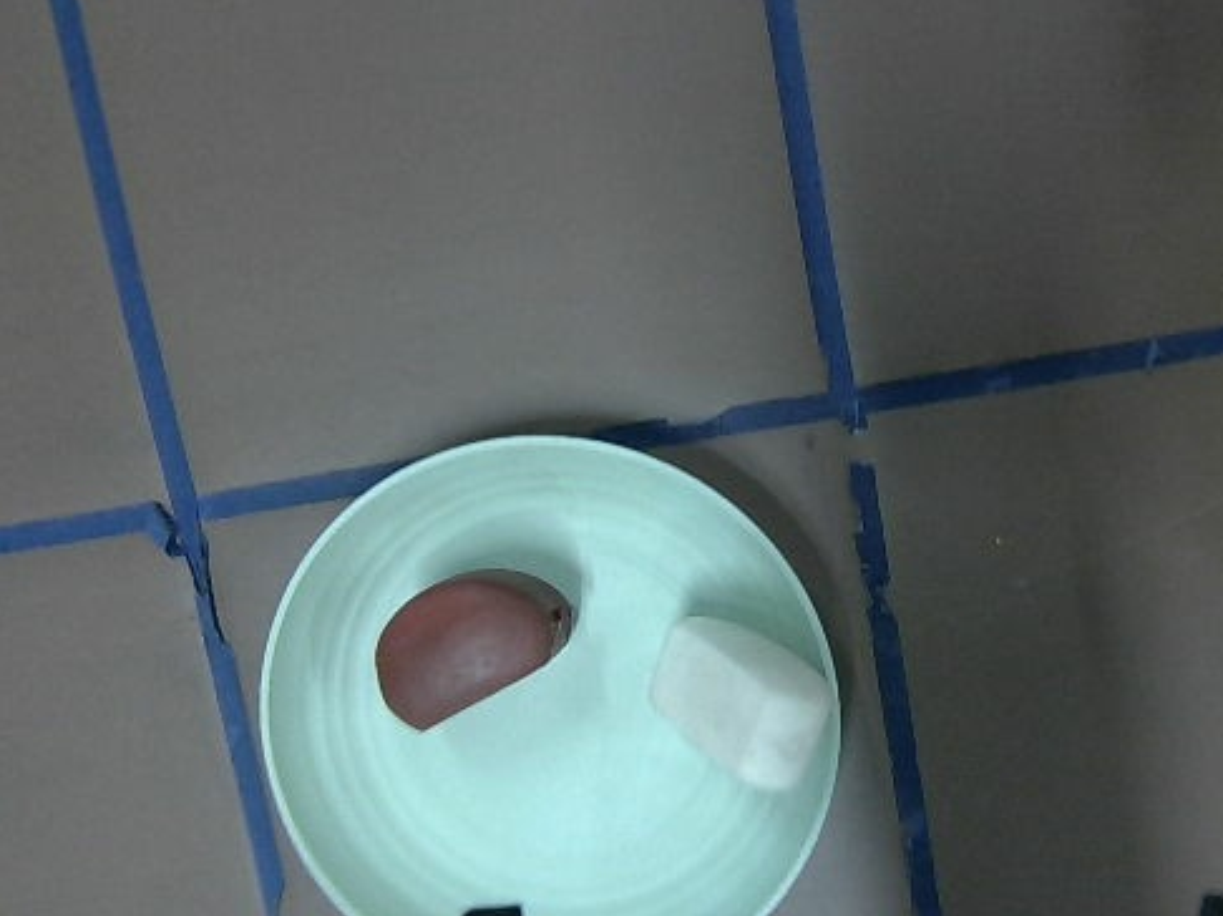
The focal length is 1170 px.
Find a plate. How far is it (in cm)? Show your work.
Position in the image: (559, 804)
Edges: (271, 641), (830, 792)
Size in pixels = sqrt((830 - 271)^2 + (792 - 641)^2) = 579 px
True size: about 19.5 cm
Distance = focal length * true size / size in pixels = 1170 * 19.5 / 579 = 39.4 cm
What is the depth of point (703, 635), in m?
0.388
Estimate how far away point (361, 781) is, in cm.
41.6
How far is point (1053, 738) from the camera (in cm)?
43.0
